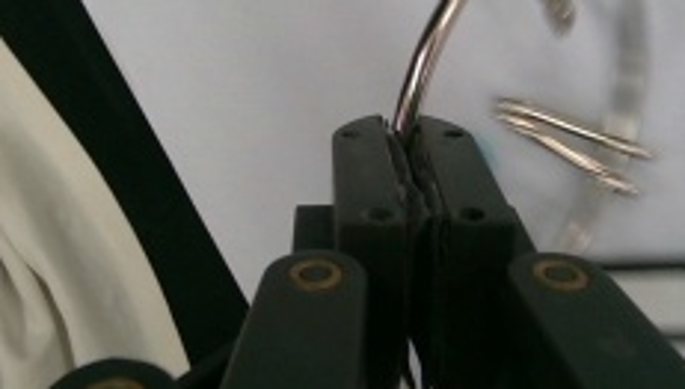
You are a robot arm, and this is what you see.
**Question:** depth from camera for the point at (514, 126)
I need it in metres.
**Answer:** Its depth is about 0.177 m.

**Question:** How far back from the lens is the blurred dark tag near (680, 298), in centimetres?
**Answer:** It's about 16.5 cm away.

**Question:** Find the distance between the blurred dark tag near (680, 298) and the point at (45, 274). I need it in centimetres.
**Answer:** Around 27.7 cm, point to point.

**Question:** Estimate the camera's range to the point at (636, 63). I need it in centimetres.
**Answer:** It's roughly 16.2 cm from the lens.

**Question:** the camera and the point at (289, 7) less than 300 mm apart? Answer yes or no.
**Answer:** Yes

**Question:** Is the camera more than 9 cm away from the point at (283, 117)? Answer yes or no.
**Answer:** Yes

